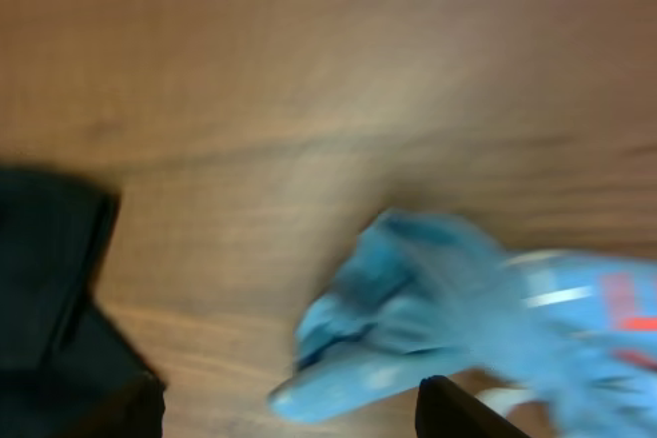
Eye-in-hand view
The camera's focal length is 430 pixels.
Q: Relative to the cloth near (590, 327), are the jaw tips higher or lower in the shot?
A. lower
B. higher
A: A
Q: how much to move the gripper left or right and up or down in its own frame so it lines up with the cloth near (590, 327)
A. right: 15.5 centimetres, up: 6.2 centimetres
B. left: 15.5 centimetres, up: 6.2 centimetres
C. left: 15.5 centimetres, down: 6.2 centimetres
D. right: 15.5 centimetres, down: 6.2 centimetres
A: D
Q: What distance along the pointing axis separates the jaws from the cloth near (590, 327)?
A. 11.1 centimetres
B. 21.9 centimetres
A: A
